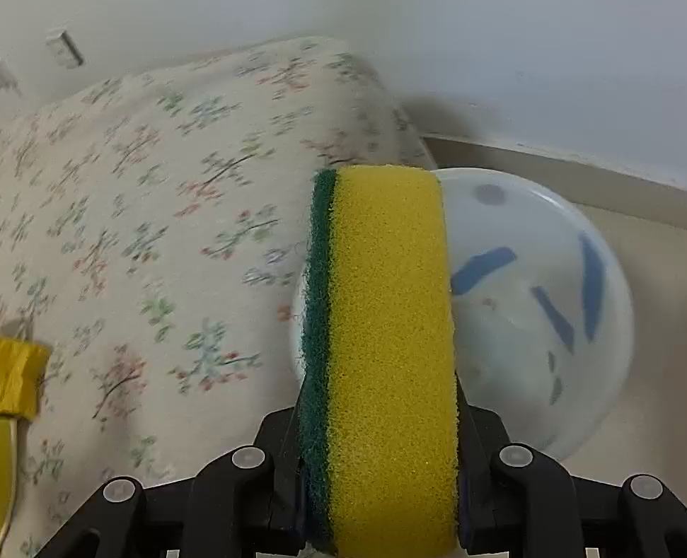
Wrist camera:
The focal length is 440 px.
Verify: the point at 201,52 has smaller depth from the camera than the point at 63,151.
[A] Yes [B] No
[B]
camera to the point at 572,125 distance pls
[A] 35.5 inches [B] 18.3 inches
[B]
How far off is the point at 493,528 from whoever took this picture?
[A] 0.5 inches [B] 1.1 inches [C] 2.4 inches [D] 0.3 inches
[C]
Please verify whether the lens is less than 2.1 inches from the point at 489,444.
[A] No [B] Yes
[A]
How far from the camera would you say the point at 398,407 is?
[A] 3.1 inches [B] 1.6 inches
[A]
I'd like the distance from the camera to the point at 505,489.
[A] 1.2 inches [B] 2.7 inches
[B]
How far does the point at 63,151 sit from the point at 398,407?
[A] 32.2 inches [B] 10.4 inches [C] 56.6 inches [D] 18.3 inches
[D]
